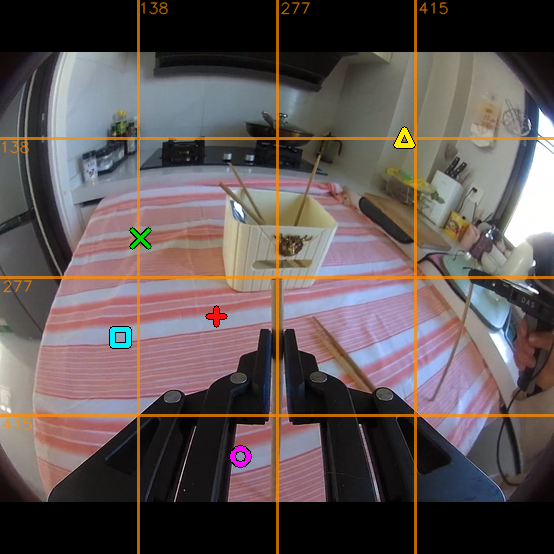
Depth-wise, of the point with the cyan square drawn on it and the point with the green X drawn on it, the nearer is the point with the cyan square drawn on it.
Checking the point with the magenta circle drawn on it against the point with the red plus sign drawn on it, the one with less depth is the point with the magenta circle drawn on it.
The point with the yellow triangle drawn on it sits 0.735 m from the camera.
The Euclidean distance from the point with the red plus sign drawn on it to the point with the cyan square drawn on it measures 0.148 m.
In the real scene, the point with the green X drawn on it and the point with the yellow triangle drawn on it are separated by 1.168 m, point to point.
